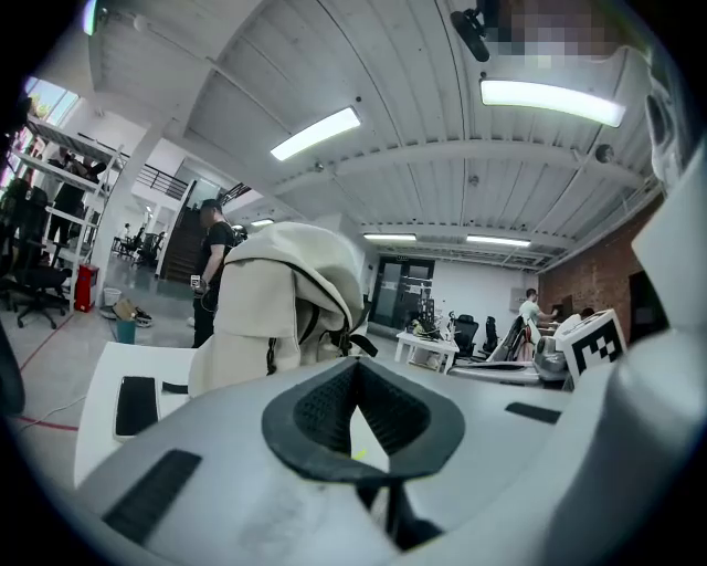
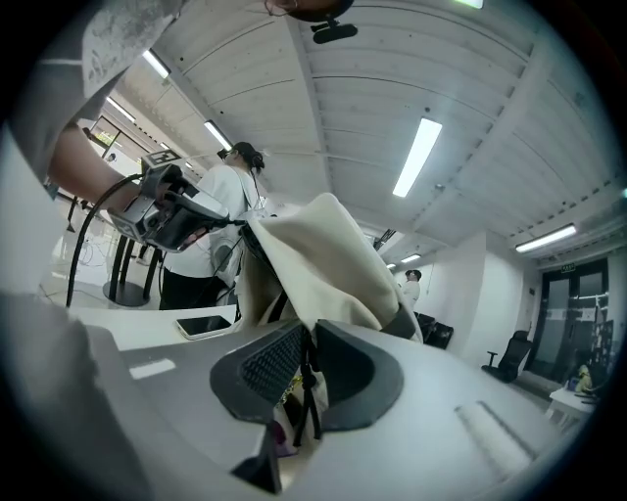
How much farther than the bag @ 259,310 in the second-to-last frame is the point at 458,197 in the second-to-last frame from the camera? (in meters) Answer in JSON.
{"value_m": 1.99}
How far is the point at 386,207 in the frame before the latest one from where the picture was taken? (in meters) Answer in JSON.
{"value_m": 3.11}
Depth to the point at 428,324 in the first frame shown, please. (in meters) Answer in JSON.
{"value_m": 1.56}
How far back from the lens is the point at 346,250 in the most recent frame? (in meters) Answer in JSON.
{"value_m": 0.13}
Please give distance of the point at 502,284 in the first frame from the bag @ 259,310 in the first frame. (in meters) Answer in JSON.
{"value_m": 5.33}
